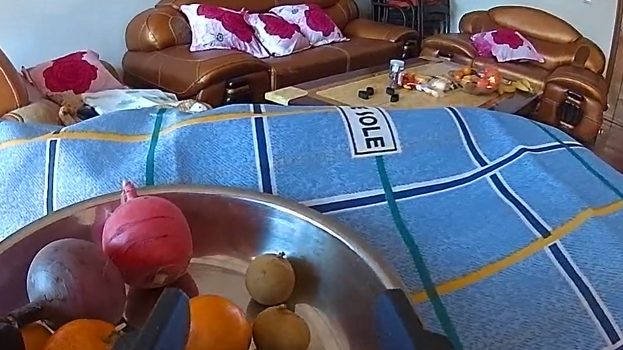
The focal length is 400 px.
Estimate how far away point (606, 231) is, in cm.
17.9
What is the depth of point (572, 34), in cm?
254.3
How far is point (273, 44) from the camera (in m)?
2.34
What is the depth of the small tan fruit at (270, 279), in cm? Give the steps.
Real size ~ 2.6 cm
Edge pixels: (245, 279), (294, 279)
Apparent size = 294 - 245 = 49 px
Depth = focal length * real size / apparent size = 400 * 2.6 / 49 = 21.2 cm
